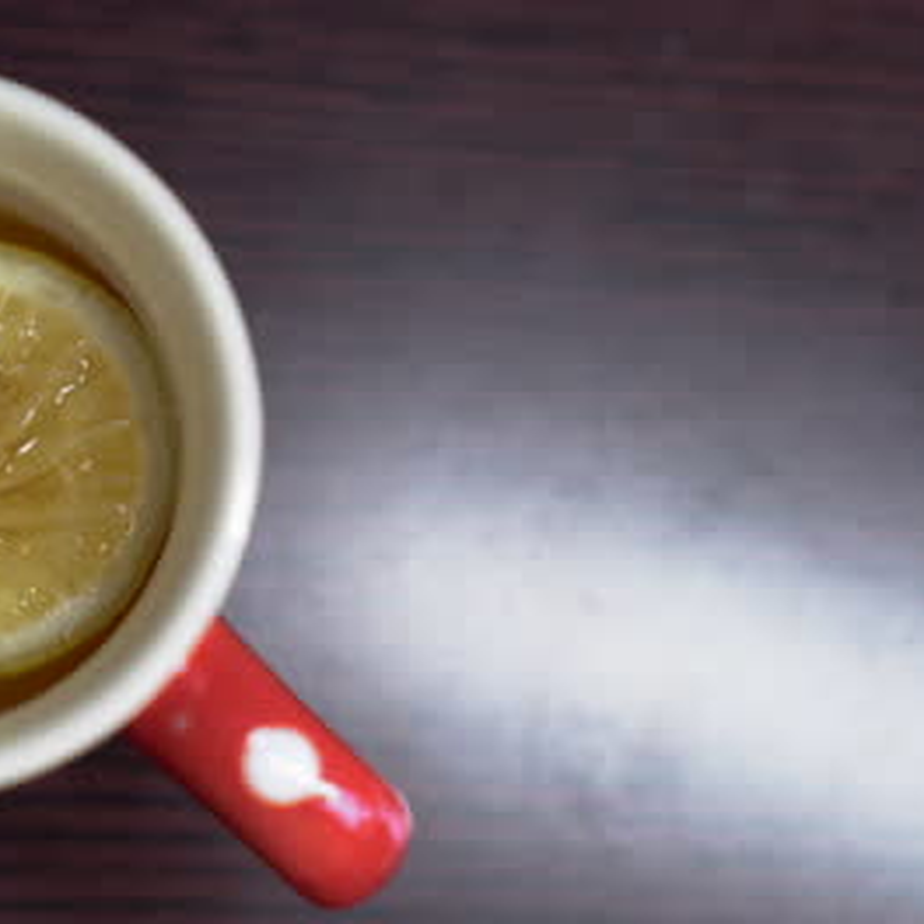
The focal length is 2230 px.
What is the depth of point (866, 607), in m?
0.32
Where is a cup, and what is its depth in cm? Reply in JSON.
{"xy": [211, 491], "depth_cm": 25.5}
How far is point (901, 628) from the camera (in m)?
0.32
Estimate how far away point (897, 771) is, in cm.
31.9
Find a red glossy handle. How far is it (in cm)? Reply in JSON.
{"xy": [274, 771], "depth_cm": 26.3}
